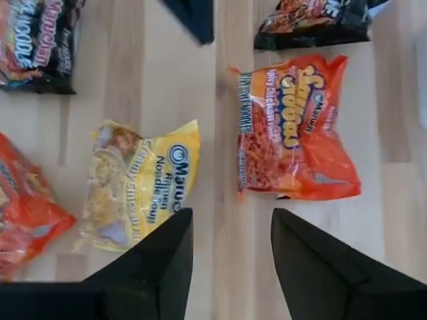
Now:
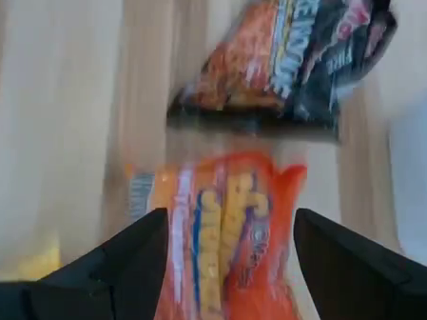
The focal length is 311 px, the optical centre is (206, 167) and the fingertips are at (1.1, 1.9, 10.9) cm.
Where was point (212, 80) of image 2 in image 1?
[285, 13]
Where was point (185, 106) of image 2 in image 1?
[267, 33]
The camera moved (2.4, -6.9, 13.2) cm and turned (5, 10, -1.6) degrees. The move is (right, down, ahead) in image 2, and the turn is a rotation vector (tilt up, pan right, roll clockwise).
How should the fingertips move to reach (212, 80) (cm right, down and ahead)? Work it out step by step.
In image 1: (285, 13)
Lens distortion: small, but the point shifts too little to triangulate reliably
Estimated depth ≈ 23.0 cm
Right of the camera = (x − centre x) × depth ÷ focal length = (212 − 206) × 23.0 ÷ 311 = 0.4 cm
Down from the camera = (y − centre y) × depth ÷ focal length = (80 − 167) × 23.0 ÷ 311 = -6.4 cm
Offset = (right, down, depth) − fingertips = (0.4, -6.4, 23.0) − (1.1, 1.9, 10.9) = (-0.7, -8.3, 12.1) cm
Between the fingers? no
